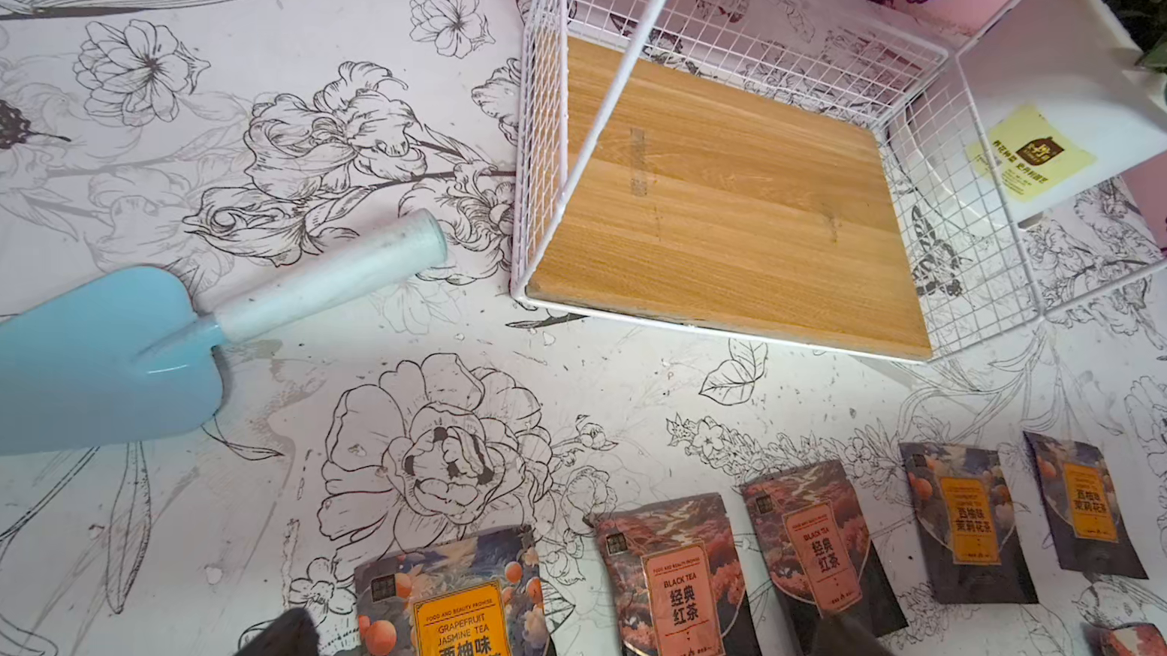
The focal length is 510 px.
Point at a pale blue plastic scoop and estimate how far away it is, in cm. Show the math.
Position in the image: (98, 370)
Endpoints: (157, 269), (189, 430)
Apparent size = √((189 − 157)² + (430 − 269)²) = 164 px
True size ≈ 6.9 cm
Depth = focal length × true size ÷ apparent size = 510 × 6.9 ÷ 164 = 21.5 cm
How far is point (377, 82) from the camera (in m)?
0.296
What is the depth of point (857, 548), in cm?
28.8
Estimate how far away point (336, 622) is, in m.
0.202
